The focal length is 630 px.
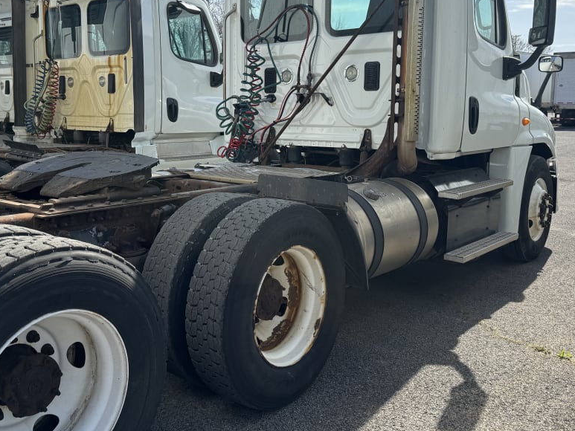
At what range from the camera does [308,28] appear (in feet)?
17.6

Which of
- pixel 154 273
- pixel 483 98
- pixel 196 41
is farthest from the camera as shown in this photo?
pixel 196 41

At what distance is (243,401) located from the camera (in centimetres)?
327

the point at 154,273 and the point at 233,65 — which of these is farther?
the point at 233,65

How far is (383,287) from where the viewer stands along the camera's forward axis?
19.3ft

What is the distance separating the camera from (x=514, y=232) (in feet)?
20.9

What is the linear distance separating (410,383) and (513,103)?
11.1 ft

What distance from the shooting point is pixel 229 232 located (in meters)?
3.32

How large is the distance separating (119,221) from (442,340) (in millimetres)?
2408

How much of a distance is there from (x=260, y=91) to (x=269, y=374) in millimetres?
3078

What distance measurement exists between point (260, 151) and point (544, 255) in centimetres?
349

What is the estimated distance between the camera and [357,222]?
13.8 feet

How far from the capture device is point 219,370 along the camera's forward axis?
3.15m

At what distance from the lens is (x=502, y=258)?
22.5 feet

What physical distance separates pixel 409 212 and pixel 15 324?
3.30m

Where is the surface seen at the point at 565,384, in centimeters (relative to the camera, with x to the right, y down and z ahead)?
(163, 99, 396)

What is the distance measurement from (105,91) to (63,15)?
3.85 feet

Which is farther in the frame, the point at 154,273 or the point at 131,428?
the point at 154,273

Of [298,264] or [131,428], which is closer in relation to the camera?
[131,428]

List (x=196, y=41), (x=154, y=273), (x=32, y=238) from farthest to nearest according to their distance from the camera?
(x=196, y=41), (x=154, y=273), (x=32, y=238)

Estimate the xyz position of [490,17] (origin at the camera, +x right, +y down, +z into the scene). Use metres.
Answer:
(1.80, -1.77, 5.69)

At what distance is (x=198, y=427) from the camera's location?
130 inches

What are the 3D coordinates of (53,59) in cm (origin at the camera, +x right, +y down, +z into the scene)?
(-287, -191, 743)
